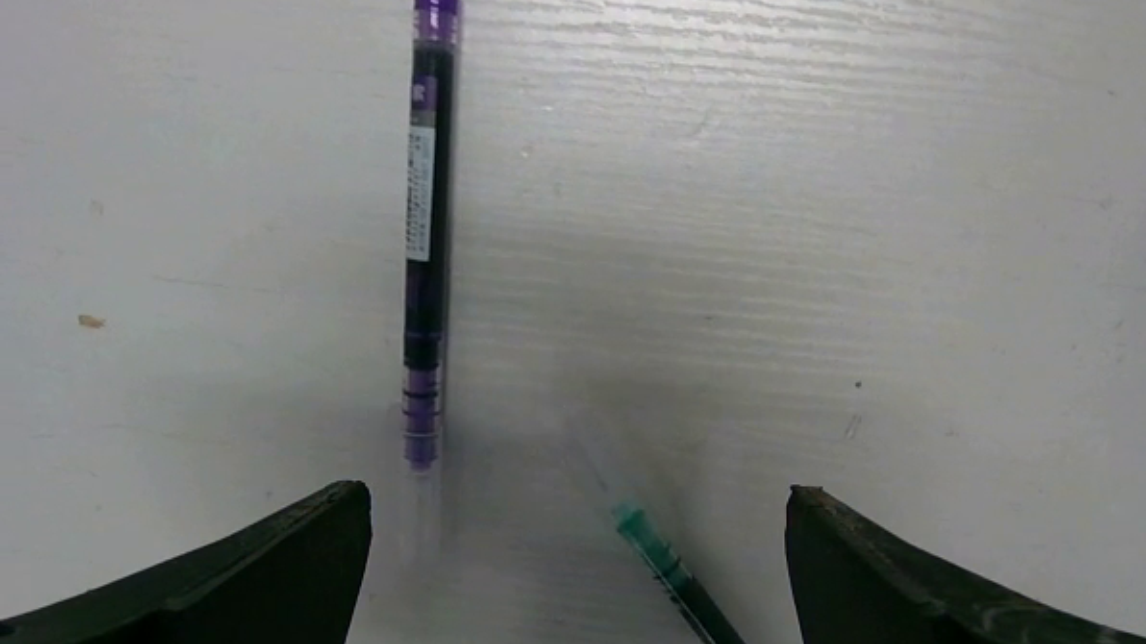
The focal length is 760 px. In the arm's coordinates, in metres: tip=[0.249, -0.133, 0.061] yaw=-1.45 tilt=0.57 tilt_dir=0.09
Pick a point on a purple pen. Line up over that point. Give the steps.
Purple pen: at (437, 6)
Spot straight below the gripper: (577, 422)
Gap right in the image ≈ -0.029 m
Gap up in the image ≈ 0.096 m
Image right, in the arm's axes = (cos(yaw), sin(yaw)) = (cos(-1.45), sin(-1.45)) = (0.121, -0.993)
Image up, in the arm's axes = (-sin(yaw), cos(yaw)) = (0.993, 0.121)
Move = gap right * image right + gap up * image up = -0.029 * (0.121, -0.993) + 0.096 * (0.993, 0.121) = (0.092, 0.040) m
Goal = tip + move = (0.249, -0.133) + (0.092, 0.040) = (0.341, -0.093) m
Length of the move = sqrt(0.092^2 + 0.040^2) = 0.100 m
Lined up already (within 0.02 m)? 0.100 >= 0.02, so no
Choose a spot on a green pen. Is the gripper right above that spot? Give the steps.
Green pen: at (597, 466)
Spot straight below the gripper: (577, 422)
Gap right in the image ≈ 0.006 m
Gap up in the image ≈ -0.013 m
Image right, in the arm's axes = (cos(yaw), sin(yaw)) = (cos(-1.45), sin(-1.45)) = (0.121, -0.993)
Image up, in the arm's axes = (-sin(yaw), cos(yaw)) = (0.993, 0.121)
Move = gap right * image right + gap up * image up = 0.006 * (0.121, -0.993) + (-0.013) * (0.993, 0.121) = (-0.012, -0.008) m
Goal = tip + move = (0.249, -0.133) + (-0.012, -0.008) = (0.237, -0.141) m
Length of the move = sqrt((-0.012)^2 + (-0.008)^2) = 0.014 m
Lined up (within 0.02 m)? 0.014 < 0.02, so yes
